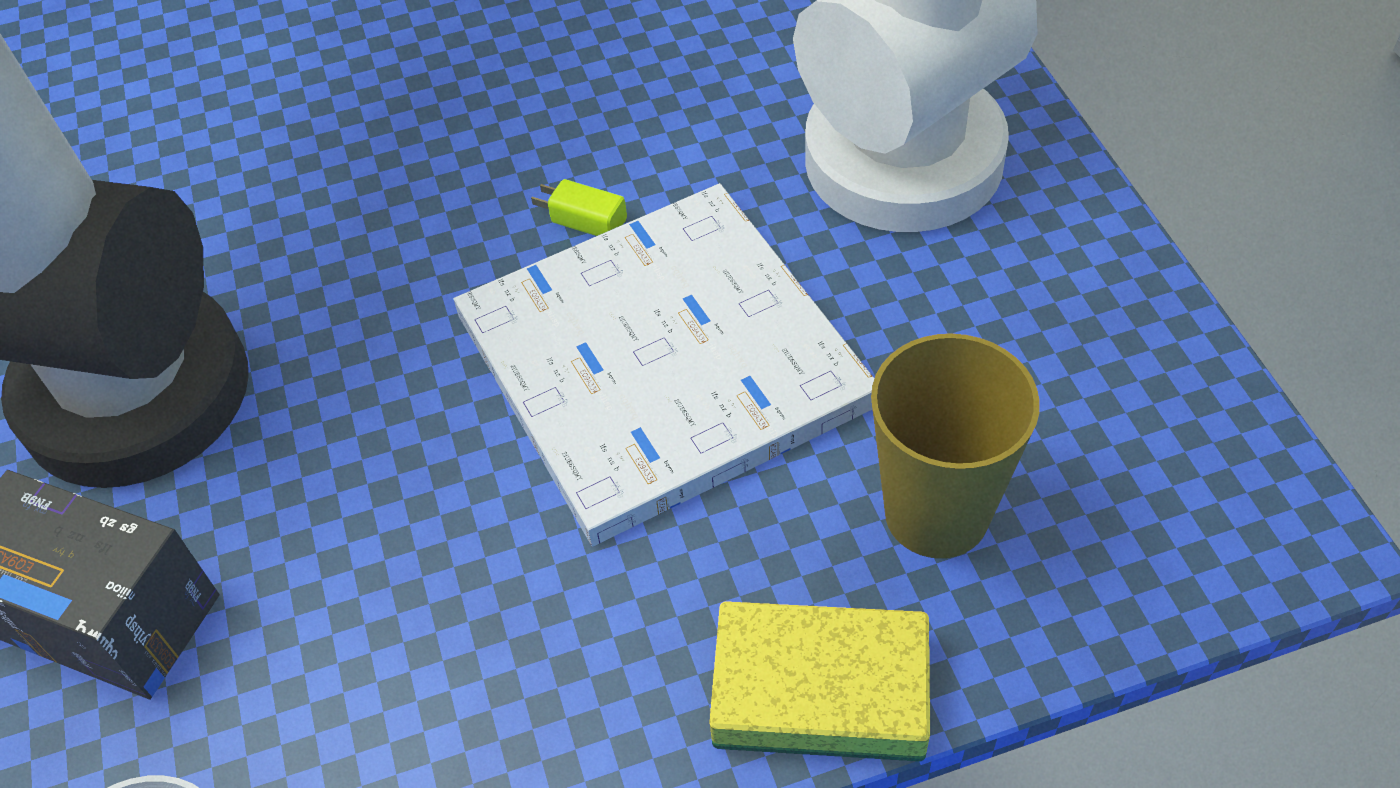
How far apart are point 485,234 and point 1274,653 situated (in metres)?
0.556

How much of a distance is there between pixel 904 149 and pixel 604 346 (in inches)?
9.22

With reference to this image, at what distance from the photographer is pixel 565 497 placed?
0.821 m

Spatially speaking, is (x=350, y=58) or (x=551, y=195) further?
(x=350, y=58)

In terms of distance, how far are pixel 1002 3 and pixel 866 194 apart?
0.145 metres

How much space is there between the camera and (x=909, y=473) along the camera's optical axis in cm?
71.8

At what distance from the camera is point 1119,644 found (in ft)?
2.479

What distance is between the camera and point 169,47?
109.2 centimetres

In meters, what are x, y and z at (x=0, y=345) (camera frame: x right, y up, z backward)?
(-0.380, 0.026, -0.766)

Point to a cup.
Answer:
(949, 423)

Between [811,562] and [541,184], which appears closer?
[811,562]

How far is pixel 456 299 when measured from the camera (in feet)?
2.947

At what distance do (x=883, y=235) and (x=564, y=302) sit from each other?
0.218 metres

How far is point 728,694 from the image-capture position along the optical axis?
0.719 meters

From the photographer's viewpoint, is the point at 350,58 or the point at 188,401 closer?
the point at 188,401

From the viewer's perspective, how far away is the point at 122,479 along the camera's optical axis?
0.841 metres

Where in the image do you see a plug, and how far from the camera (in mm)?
(583,207), 936 mm

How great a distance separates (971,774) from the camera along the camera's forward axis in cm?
153.3

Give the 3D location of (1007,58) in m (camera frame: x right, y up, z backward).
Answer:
(0.191, 0.209, -0.878)
